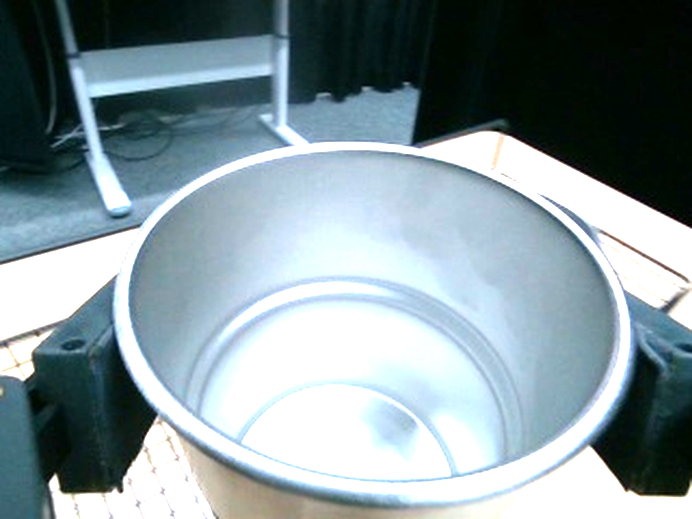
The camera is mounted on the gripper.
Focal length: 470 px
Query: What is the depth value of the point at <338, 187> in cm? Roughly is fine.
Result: 10 centimetres
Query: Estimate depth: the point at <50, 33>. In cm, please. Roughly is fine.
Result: 154 centimetres
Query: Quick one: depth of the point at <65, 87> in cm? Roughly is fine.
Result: 165 centimetres
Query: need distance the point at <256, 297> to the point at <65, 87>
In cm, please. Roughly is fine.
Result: 196 centimetres
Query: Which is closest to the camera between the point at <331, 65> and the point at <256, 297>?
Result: the point at <256, 297>
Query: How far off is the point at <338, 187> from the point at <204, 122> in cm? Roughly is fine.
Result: 205 centimetres
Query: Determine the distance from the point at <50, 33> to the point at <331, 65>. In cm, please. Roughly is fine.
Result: 119 centimetres
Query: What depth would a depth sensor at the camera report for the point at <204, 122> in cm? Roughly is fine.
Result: 197 centimetres
